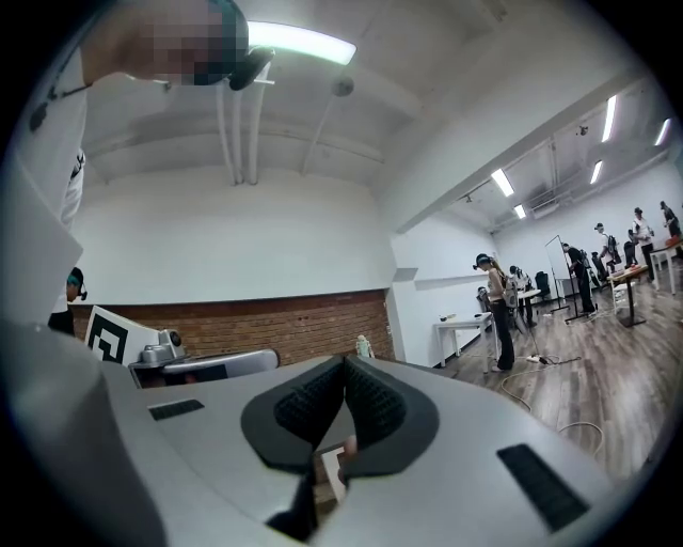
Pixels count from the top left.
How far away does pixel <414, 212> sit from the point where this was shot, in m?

1.88 m

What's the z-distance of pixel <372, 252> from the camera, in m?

2.26 m

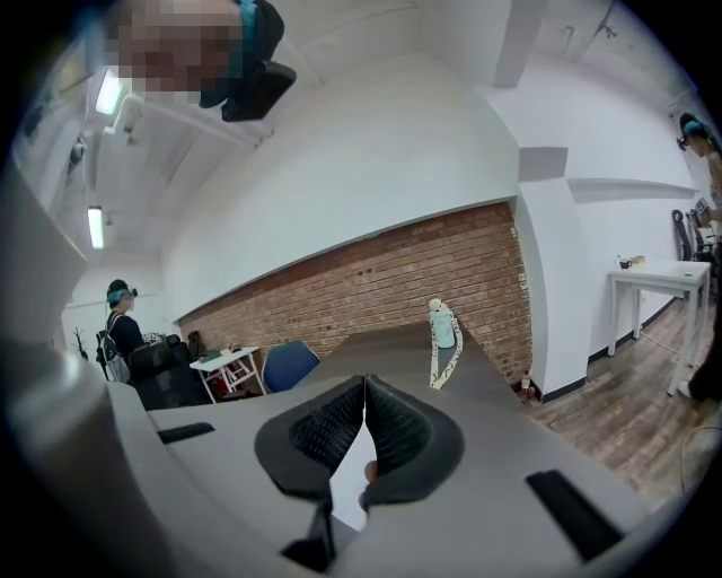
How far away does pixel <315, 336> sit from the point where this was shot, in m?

1.58 m

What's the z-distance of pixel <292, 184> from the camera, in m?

1.30 m

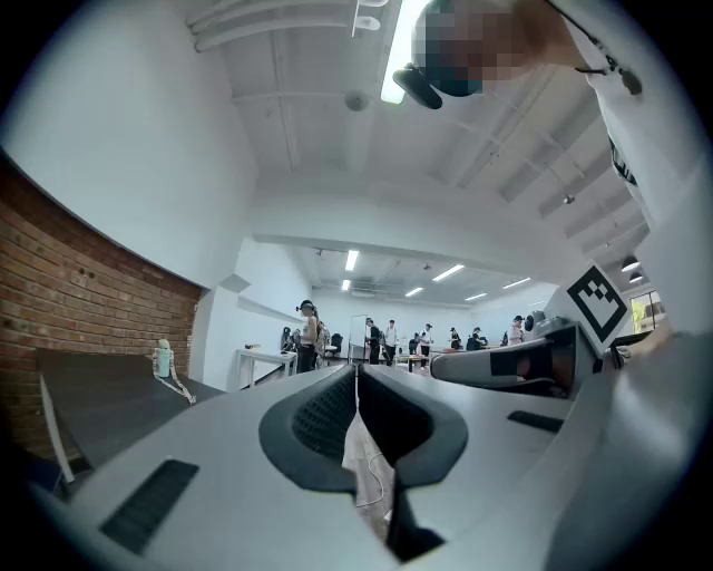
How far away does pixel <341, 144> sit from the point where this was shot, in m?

1.98 m

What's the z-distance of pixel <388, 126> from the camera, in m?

1.74 m

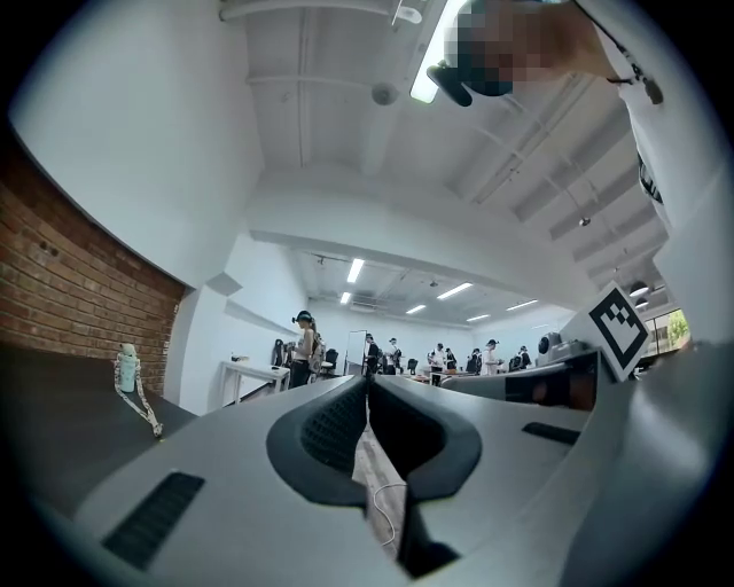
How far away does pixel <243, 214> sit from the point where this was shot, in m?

1.65 m

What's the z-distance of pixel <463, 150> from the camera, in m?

1.81 m

